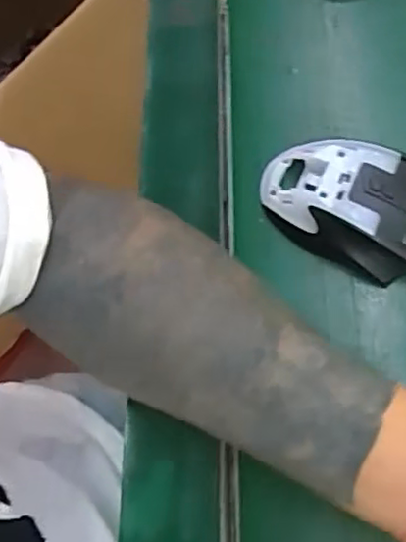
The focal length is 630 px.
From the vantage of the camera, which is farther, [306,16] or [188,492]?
[306,16]

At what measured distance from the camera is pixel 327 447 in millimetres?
281

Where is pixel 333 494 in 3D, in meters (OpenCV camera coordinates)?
(0.058, 0.094, 0.291)

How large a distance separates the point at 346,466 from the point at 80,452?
0.888 feet

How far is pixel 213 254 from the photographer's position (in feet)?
1.055

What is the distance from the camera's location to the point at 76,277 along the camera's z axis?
314mm

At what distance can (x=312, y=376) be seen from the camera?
284 millimetres

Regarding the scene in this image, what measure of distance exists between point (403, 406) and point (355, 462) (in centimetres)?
3.0

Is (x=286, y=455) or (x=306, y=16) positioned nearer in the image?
(x=286, y=455)

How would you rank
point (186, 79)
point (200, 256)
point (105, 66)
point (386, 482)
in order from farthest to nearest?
point (105, 66), point (186, 79), point (200, 256), point (386, 482)

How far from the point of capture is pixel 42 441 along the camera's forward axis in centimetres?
49.6

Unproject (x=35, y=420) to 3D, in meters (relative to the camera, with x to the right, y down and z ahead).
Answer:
(-0.117, 0.103, 0.512)

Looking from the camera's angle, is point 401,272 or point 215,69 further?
point 215,69

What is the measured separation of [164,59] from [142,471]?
255 millimetres

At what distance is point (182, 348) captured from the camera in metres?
0.300

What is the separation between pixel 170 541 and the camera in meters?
0.341

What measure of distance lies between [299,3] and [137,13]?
23.1 centimetres

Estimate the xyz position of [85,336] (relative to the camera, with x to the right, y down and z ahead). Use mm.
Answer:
(-53, 28, 319)

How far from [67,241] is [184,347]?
0.075m

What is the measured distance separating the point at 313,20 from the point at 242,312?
24.7cm

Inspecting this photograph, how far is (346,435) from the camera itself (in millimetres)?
276

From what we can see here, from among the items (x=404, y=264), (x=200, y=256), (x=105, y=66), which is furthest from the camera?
(x=105, y=66)

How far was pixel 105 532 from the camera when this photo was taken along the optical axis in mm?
457
